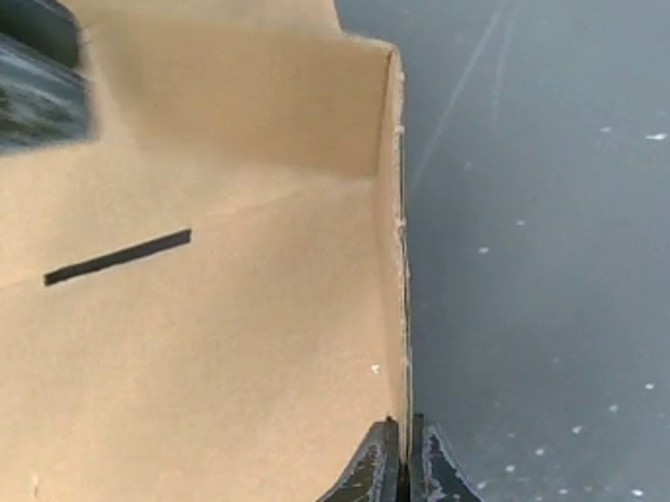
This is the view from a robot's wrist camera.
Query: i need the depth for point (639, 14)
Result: 28.4 centimetres
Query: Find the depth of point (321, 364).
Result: 23.3 centimetres
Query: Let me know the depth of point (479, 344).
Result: 26.5 centimetres
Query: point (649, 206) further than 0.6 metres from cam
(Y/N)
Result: N
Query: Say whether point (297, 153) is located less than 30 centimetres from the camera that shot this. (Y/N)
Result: Y
